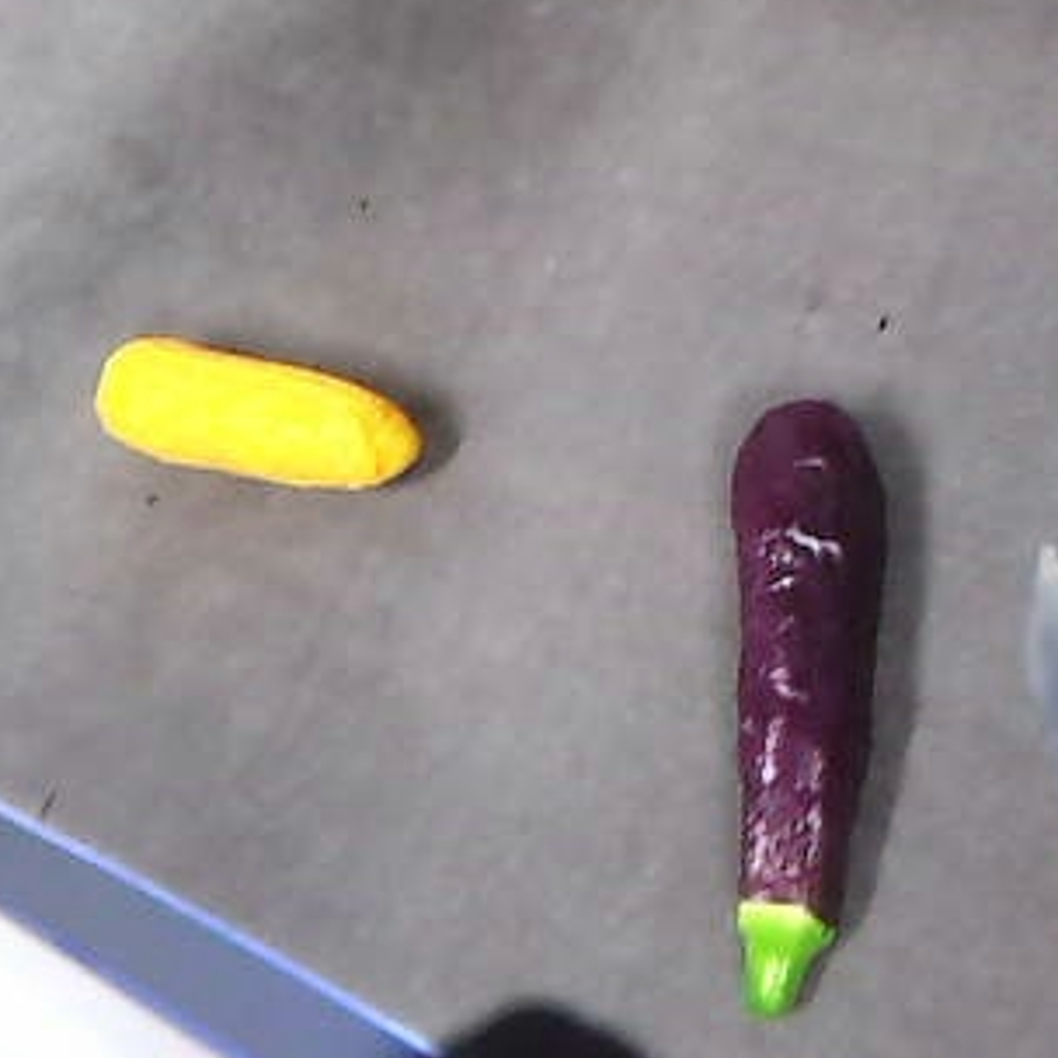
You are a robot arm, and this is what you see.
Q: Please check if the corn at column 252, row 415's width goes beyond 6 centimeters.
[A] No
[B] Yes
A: A
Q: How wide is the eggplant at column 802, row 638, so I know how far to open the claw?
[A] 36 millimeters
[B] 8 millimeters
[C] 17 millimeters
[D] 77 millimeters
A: A
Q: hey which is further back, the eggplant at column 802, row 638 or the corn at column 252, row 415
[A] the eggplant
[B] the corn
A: B
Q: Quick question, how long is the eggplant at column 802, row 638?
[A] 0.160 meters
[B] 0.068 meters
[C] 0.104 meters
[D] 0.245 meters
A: A
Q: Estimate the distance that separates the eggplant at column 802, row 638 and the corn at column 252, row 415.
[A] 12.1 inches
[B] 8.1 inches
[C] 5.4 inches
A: B
